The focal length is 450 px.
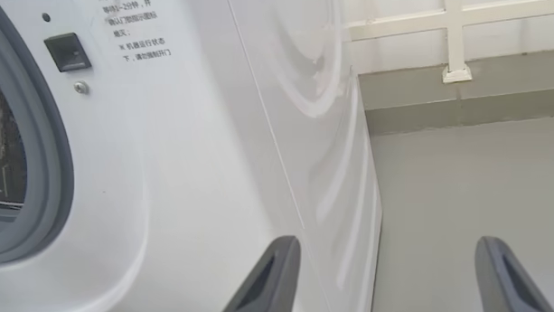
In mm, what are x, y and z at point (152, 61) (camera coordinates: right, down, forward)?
(-66, -50, 263)

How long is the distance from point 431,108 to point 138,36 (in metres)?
0.806

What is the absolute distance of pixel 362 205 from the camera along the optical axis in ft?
1.980

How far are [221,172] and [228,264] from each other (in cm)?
8.3

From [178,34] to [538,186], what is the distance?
2.247 ft

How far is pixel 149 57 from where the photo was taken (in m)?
0.262

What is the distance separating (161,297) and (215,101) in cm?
19.2

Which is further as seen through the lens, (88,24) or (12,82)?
(12,82)

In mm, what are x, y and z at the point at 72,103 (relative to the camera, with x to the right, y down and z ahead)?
(-128, -33, 318)

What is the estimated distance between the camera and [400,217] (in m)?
0.755

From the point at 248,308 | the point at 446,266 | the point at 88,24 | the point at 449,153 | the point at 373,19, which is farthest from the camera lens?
the point at 373,19

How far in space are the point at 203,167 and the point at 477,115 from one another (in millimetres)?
801

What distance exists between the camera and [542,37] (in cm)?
100.7

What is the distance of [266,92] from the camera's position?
1.061 feet

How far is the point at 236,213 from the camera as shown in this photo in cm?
30.8

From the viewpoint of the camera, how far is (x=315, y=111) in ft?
1.399

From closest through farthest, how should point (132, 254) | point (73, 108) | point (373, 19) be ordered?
point (73, 108) < point (132, 254) < point (373, 19)

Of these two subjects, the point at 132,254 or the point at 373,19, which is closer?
the point at 132,254

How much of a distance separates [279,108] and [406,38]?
823 millimetres

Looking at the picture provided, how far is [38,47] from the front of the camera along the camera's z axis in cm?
30.1

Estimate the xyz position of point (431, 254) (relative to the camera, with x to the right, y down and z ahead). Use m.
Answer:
(0.234, 0.152, 0.659)

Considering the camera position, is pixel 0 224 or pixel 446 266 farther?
pixel 446 266

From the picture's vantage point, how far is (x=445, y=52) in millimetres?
1052
